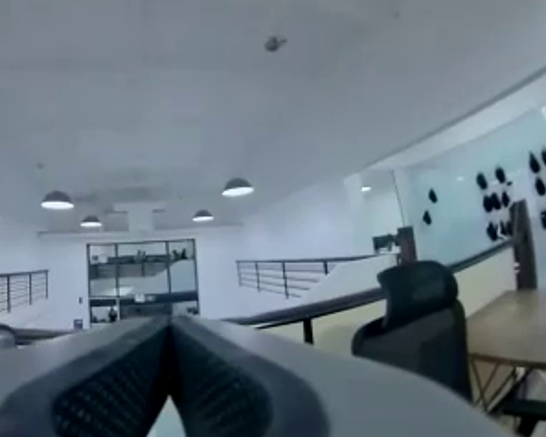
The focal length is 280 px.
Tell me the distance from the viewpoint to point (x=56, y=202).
10.4 feet
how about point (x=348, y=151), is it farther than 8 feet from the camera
yes
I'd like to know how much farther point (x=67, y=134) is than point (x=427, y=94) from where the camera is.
1.5 feet
